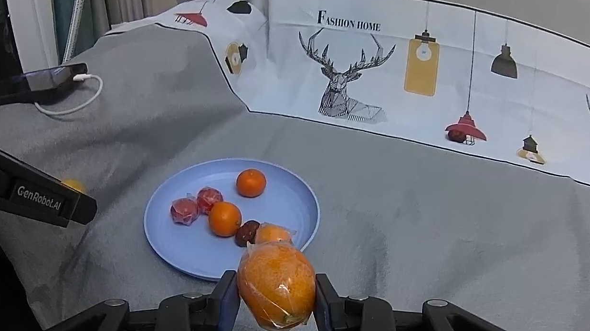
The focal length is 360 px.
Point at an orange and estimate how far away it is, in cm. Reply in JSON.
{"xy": [225, 219], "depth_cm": 38.1}
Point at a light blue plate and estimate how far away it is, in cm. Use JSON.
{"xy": [289, 204], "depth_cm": 43.9}
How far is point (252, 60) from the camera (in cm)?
67.5
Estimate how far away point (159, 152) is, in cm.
46.8
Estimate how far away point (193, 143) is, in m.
0.53
